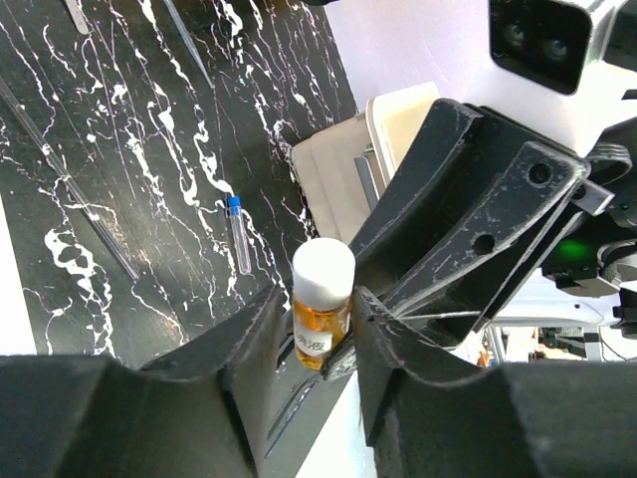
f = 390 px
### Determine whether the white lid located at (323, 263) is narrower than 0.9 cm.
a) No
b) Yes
a)

